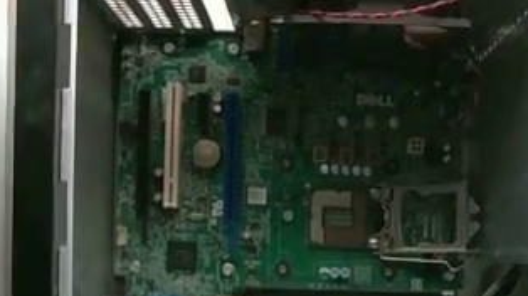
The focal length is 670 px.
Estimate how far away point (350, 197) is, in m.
0.469
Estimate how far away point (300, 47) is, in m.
0.465
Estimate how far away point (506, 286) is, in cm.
45.7
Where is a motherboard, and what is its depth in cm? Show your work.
Position in the image: (291, 194)
Edges: (116, 204), (473, 204)
Size in pixels = 473 − 116 = 357 px
Actual size ≈ 24.7 cm
Depth = focal length × actual size / size in pixels = 670 × 24.7 / 357 = 46.4 cm
